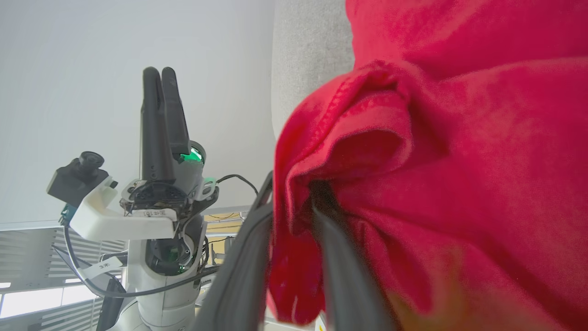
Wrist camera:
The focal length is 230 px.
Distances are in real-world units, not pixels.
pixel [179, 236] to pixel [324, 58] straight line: 9 inches.
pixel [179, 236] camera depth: 9 inches.
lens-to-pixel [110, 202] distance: 8 inches.
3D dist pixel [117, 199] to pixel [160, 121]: 3 inches.
